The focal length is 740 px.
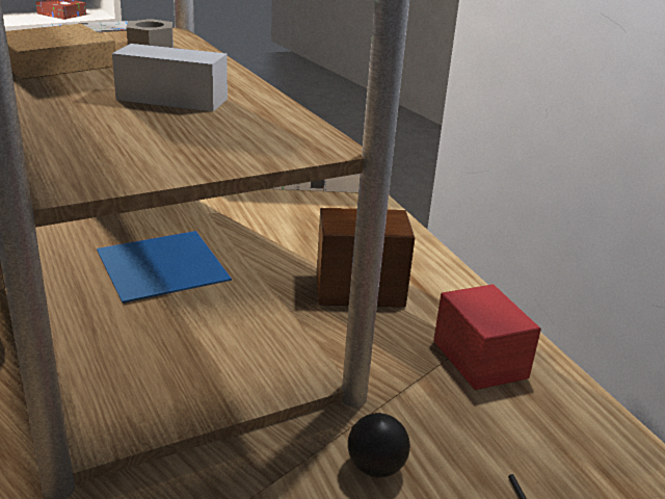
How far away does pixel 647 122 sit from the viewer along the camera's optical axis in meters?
0.745

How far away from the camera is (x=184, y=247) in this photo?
695 millimetres

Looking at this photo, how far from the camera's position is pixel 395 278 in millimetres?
633

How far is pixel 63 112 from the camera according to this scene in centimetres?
48.6

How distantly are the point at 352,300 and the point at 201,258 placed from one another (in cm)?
23.3

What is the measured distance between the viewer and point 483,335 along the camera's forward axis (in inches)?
21.12

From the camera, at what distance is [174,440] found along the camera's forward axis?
476 mm

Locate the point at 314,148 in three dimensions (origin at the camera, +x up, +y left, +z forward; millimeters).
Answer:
(62, 11, 454)

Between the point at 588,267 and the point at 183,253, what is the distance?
1.515 ft

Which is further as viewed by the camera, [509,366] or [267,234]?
[267,234]

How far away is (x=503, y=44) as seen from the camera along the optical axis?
36.92 inches

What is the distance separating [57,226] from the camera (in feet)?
2.368

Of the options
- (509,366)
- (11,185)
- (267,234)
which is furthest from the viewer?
(267,234)

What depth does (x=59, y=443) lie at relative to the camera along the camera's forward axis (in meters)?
0.420

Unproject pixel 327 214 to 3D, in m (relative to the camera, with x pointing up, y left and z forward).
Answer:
(0.030, 0.004, 0.641)

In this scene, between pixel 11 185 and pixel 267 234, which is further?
pixel 267 234

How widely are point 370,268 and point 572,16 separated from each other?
497 mm

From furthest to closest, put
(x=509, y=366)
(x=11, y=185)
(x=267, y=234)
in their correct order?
1. (x=267, y=234)
2. (x=509, y=366)
3. (x=11, y=185)

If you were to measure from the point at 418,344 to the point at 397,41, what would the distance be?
27.6 centimetres

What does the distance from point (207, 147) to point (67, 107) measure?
0.395ft

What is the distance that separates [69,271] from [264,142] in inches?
11.21

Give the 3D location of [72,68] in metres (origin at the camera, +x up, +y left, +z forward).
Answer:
(0.141, 0.202, 0.565)
